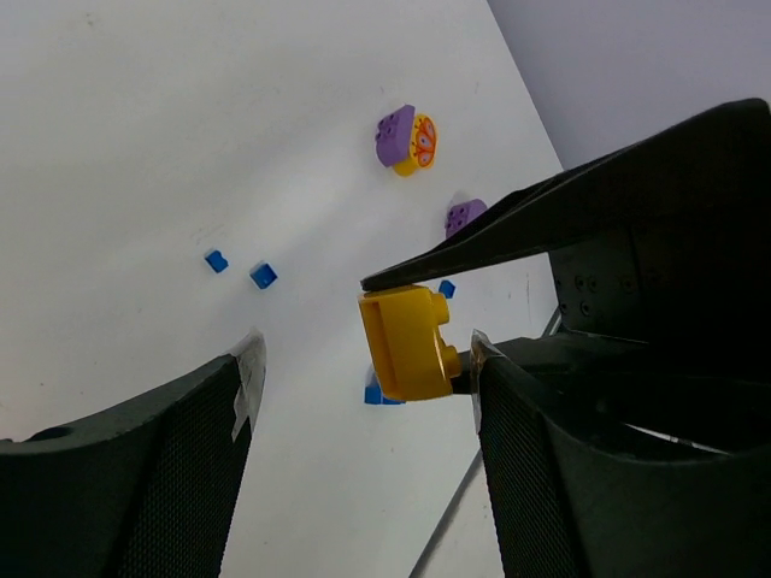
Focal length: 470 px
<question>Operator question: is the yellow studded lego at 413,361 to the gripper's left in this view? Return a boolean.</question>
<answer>False</answer>
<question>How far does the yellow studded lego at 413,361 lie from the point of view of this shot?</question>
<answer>0.136 metres.</answer>
